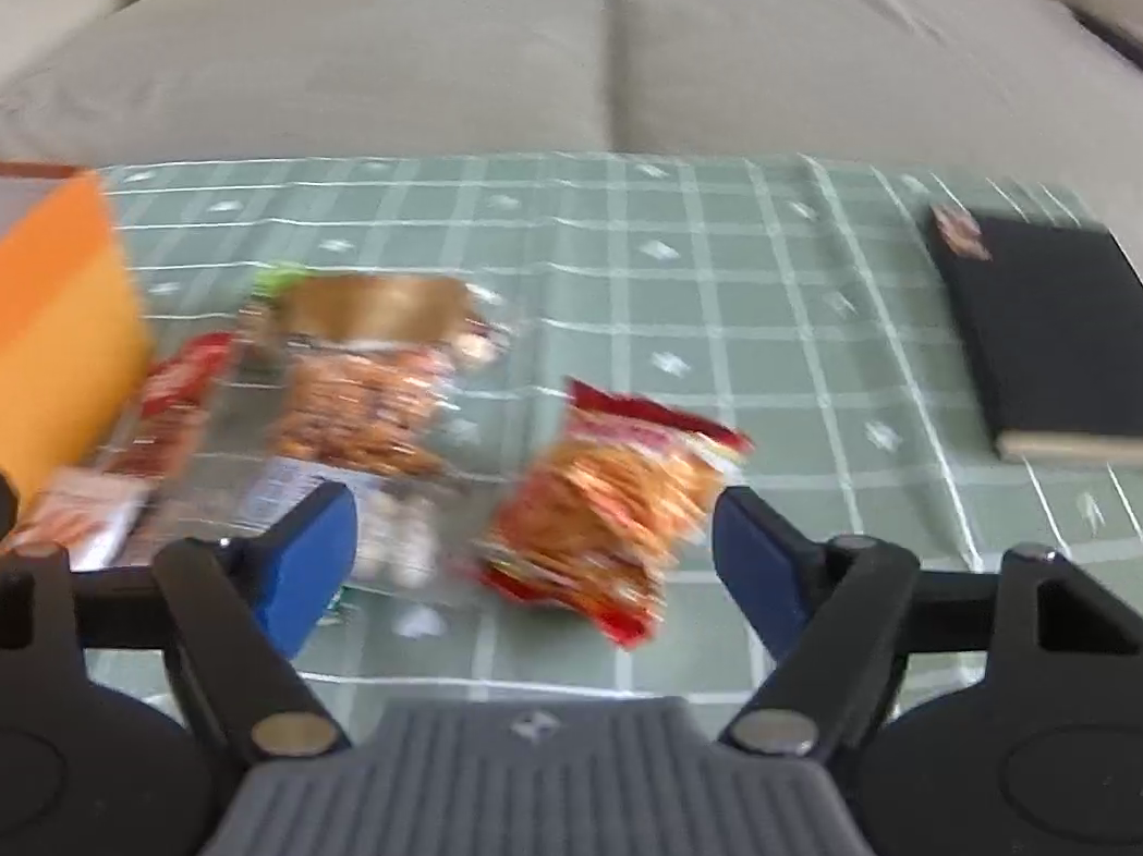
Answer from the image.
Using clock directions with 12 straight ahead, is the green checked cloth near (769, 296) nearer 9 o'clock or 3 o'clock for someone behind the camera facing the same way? 3 o'clock
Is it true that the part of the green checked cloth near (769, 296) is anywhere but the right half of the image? no
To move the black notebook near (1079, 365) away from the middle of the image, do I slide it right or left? right
